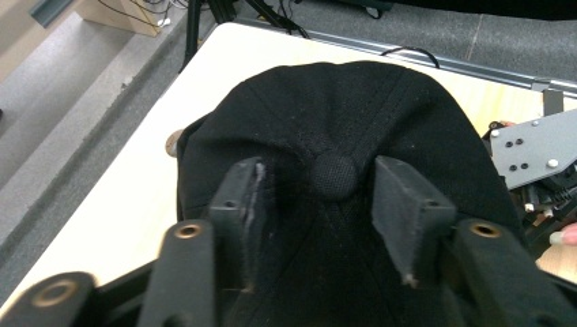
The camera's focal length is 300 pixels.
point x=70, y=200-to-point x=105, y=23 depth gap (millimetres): 433
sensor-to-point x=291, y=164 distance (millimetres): 105
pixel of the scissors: no scissors in this image
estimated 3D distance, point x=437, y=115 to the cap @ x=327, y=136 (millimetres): 49
